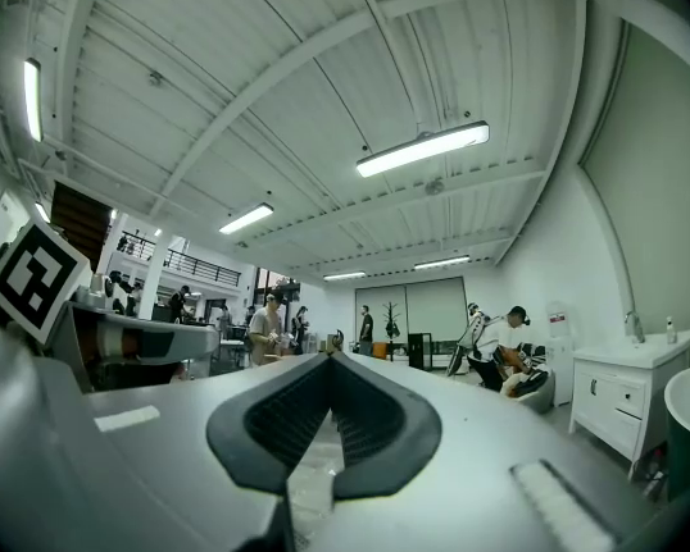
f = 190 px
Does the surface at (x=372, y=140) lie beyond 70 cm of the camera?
yes

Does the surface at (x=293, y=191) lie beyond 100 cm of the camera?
yes

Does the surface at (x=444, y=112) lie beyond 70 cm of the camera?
yes

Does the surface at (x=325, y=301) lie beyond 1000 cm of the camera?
no

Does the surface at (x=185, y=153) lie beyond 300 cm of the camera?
no

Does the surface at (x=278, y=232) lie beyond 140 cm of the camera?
yes

